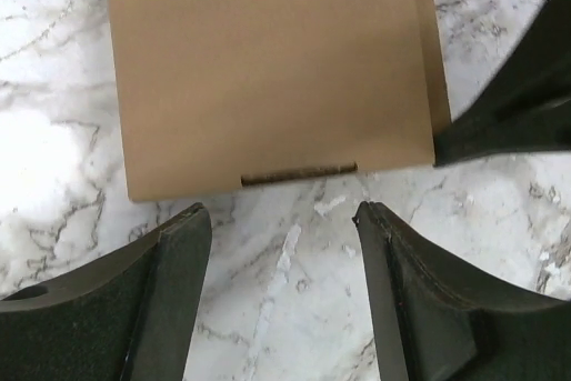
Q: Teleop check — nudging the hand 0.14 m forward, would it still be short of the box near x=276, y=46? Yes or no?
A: No
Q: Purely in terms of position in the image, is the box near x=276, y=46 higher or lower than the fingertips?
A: Higher
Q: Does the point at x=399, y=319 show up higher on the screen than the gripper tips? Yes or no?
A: No
